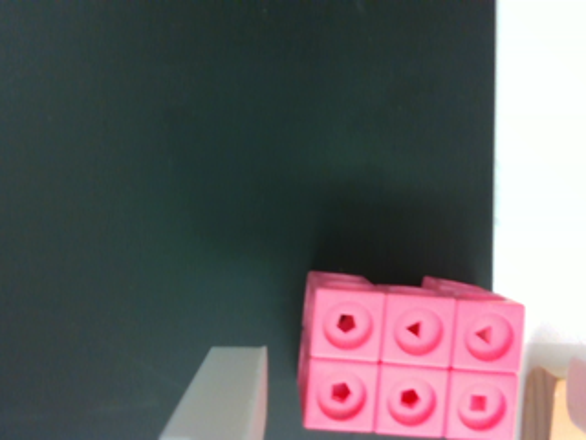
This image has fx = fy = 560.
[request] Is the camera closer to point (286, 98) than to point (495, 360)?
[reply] No.
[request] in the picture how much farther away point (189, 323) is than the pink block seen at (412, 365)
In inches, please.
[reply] 1.4 inches.
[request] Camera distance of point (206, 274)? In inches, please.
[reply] 7.6 inches.
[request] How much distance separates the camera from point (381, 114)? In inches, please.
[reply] 7.6 inches.
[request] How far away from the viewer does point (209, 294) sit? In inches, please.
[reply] 7.6 inches.
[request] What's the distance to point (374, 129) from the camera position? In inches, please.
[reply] 7.6 inches.
